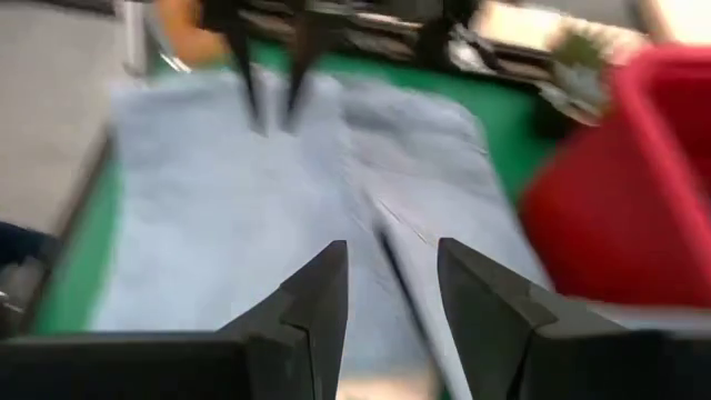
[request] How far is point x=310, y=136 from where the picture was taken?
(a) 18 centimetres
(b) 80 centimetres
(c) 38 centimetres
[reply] c
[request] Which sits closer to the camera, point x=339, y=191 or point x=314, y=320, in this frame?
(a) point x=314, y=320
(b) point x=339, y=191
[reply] a
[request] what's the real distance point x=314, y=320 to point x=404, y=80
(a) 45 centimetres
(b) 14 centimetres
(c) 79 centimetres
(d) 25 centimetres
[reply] a
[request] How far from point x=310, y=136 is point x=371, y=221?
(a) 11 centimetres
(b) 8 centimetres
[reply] a
